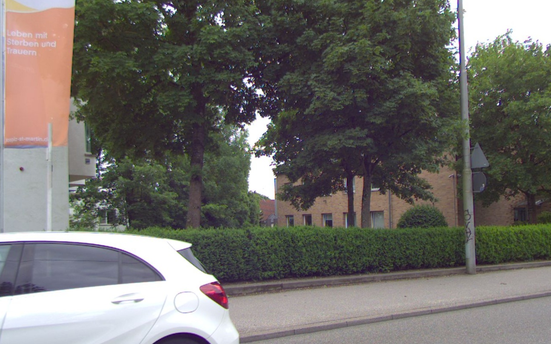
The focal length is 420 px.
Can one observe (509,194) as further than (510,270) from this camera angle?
Yes

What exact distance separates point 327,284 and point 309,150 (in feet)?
13.2

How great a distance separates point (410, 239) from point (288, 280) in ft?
15.0

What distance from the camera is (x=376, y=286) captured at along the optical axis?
9.79 metres

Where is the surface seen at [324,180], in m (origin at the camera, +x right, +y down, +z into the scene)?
(2.15, 0.38, 18.55)

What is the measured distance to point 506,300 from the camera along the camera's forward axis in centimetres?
869

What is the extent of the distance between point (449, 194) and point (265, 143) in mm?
12042

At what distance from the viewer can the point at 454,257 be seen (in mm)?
13546

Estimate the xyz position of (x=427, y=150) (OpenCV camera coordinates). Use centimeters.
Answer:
(449, -60, 1265)

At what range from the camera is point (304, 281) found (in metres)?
9.82

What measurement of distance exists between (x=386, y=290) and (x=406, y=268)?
3405 mm

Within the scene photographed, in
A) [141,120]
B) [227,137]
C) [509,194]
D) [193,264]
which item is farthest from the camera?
[227,137]

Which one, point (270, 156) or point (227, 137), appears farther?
point (227, 137)

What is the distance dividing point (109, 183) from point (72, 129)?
11.9 m

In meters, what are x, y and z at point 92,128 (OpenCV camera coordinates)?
(-6.37, -1.45, 14.48)

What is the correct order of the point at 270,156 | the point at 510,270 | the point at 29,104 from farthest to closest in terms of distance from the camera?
1. the point at 270,156
2. the point at 510,270
3. the point at 29,104

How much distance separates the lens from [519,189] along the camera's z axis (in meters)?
23.2

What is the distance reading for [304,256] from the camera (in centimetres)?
1031

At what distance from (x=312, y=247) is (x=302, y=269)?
61 cm

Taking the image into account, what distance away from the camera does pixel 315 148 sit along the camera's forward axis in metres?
12.3

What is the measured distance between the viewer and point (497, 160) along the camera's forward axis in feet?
67.9

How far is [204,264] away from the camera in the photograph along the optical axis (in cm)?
336

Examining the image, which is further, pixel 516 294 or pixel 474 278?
pixel 474 278
